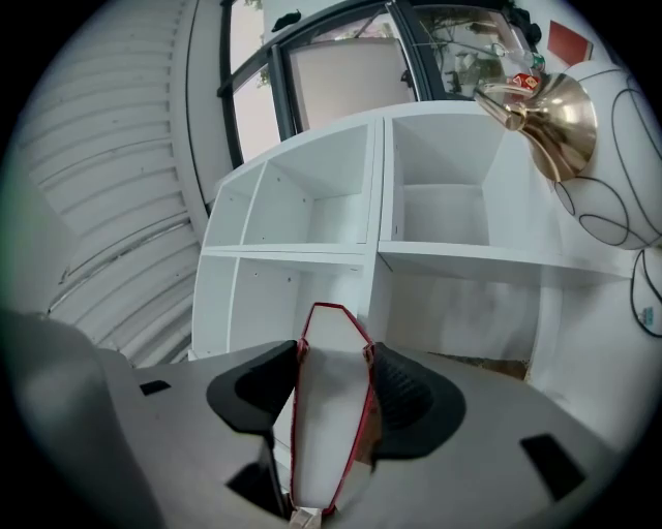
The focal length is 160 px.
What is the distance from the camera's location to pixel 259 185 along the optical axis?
1.251ft

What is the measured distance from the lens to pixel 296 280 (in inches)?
21.66

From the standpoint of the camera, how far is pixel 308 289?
21.44 inches

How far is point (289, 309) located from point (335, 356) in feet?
1.553

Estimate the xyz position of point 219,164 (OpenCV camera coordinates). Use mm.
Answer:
(-1041, -921, 1101)

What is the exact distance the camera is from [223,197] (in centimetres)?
55.4

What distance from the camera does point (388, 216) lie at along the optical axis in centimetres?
20.7

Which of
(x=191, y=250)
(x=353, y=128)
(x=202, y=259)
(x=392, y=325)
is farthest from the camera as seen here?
(x=191, y=250)

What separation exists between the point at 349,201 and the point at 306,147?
0.240 metres

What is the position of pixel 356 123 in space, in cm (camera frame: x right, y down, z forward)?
(4.9, -30.1, 26.3)

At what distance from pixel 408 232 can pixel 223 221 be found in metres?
0.697

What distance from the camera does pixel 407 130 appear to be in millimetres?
247

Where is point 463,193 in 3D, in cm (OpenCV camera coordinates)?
(39.4, -21.5, 36.6)

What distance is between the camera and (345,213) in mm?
529

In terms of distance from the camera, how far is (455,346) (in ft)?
1.045

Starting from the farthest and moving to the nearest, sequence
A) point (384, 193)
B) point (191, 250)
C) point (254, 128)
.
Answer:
1. point (191, 250)
2. point (254, 128)
3. point (384, 193)

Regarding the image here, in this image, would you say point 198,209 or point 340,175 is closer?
point 340,175

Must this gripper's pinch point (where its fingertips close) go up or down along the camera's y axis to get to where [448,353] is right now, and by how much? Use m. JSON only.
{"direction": "down", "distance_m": 0.182}

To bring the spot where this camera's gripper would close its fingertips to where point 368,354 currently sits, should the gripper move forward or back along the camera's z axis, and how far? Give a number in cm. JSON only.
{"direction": "back", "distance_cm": 1.9}

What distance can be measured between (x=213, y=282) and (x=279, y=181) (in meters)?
0.482

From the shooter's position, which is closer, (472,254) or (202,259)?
(472,254)

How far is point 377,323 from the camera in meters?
0.229

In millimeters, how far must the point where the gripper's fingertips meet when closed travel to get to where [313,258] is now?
162

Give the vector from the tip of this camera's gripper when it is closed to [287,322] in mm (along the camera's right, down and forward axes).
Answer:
(-156, 152, 413)

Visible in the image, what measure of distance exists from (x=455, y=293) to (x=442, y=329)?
9.8cm

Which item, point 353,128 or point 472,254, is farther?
point 353,128

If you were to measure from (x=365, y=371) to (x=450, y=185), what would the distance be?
1.823 feet
